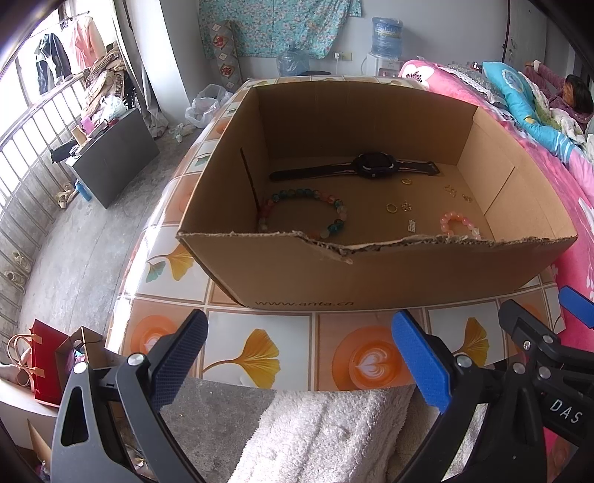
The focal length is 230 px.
Q1. i need the depth for the spot at pixel 260,177
Use centimeters. Answer in JSON.
A1. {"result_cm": 26.0}

Q2. Which has the lower depth value, the spot at pixel 195,70 or the spot at pixel 462,178? Answer in JSON.
A2. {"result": "spot at pixel 462,178"}

Q3. Which one is less deep in the scene, the spot at pixel 485,267 or the spot at pixel 284,395? Answer in JSON.
A3. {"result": "spot at pixel 485,267"}

Q4. What's the straight distance from the spot at pixel 260,177 over to the spot at pixel 485,267 (centimeters)? Answer in JSON.
A4. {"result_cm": 24.4}

Q5. How far away does the spot at pixel 169,255 sit from the point where this was shot (centimeters)? Answer in JSON.
A5. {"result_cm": 23.2}

